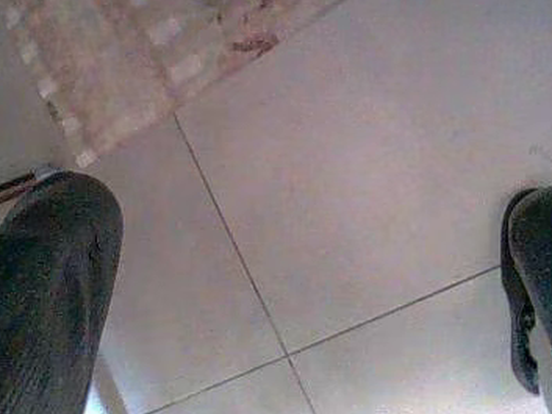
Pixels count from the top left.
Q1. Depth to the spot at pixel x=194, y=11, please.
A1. Roughly 0.690 m.

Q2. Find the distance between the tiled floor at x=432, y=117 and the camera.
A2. It's roughly 0.630 m from the lens.

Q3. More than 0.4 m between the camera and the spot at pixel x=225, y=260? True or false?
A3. True.

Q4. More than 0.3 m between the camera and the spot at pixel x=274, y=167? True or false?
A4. True.

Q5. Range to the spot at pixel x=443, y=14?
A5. 0.619 m or so.

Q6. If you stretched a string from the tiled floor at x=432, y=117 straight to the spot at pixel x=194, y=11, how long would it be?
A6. approx 0.283 m

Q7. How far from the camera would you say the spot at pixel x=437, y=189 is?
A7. 0.634 m from the camera.

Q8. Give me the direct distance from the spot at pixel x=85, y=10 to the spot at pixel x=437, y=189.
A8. ~0.447 m

